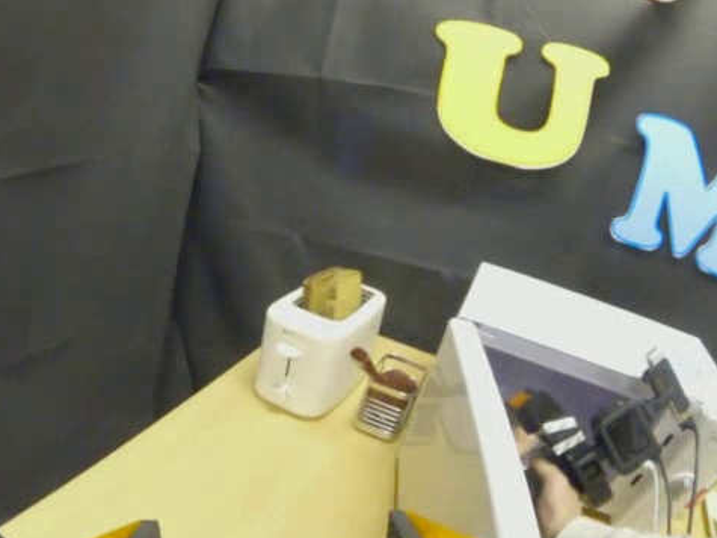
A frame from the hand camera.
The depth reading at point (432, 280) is 103.7 cm.
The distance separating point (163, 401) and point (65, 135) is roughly 80.0 cm.
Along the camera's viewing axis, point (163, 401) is 113.4 cm out.
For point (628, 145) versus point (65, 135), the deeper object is point (628, 145).
